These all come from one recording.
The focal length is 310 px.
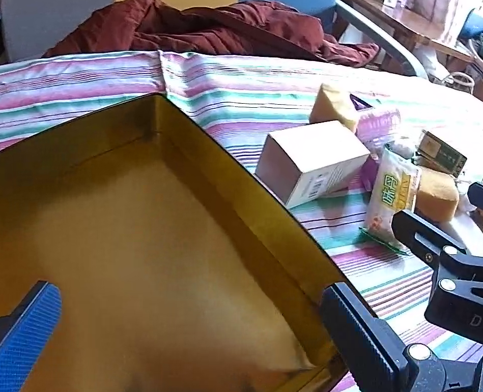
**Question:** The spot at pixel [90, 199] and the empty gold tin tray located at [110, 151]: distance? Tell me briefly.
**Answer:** Roughly 6.2 centimetres.

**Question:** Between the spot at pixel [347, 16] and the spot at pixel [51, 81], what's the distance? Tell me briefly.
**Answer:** ~96.9 centimetres

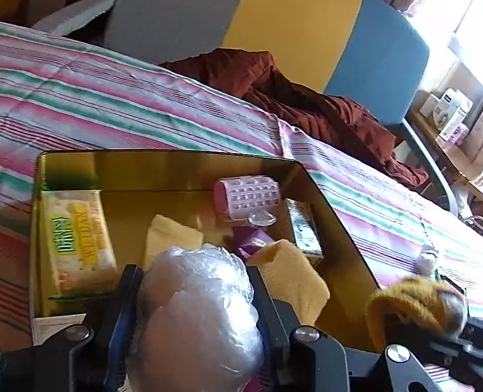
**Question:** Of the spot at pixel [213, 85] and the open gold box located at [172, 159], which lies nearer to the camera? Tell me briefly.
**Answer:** It looks like the open gold box located at [172, 159] is nearer.

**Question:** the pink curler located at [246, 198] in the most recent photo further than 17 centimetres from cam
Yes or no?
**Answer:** yes

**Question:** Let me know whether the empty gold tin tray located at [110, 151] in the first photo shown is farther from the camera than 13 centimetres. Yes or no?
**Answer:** yes

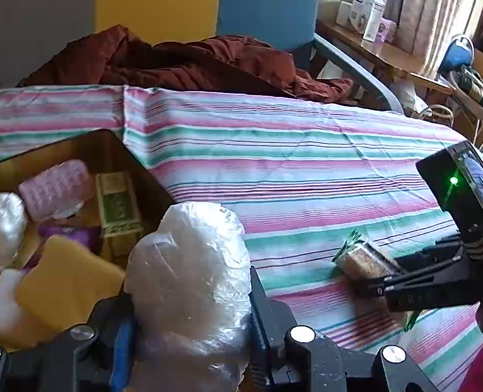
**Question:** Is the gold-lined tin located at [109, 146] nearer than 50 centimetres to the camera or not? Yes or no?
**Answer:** yes

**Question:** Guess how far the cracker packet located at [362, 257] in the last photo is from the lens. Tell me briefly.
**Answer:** It's roughly 28.0 centimetres from the lens.

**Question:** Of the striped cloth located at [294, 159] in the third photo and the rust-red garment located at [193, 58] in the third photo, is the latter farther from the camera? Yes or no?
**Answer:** yes

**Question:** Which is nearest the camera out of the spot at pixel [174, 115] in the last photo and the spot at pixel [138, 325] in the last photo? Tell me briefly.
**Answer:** Going with the spot at pixel [138, 325] in the last photo.

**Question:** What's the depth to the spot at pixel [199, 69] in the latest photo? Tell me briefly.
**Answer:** The camera is 56.5 centimetres from the spot at pixel [199, 69] in the latest photo.

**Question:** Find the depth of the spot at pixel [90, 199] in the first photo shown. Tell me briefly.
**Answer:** That's 25.5 centimetres.

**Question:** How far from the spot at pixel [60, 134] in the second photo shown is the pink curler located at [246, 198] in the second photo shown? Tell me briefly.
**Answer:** Looks like 21.4 centimetres.

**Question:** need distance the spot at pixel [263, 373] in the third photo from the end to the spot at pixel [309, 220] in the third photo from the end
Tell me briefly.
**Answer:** That's roughly 14.2 centimetres.

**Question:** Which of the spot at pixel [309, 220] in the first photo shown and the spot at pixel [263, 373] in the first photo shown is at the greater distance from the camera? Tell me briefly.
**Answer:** That would be the spot at pixel [309, 220] in the first photo shown.

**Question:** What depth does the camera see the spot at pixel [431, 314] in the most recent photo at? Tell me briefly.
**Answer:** Approximately 27.7 centimetres.

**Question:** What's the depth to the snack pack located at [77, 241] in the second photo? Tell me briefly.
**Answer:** I'd say 20.8 centimetres.

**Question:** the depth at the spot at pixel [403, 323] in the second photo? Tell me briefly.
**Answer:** 15.7 centimetres from the camera.

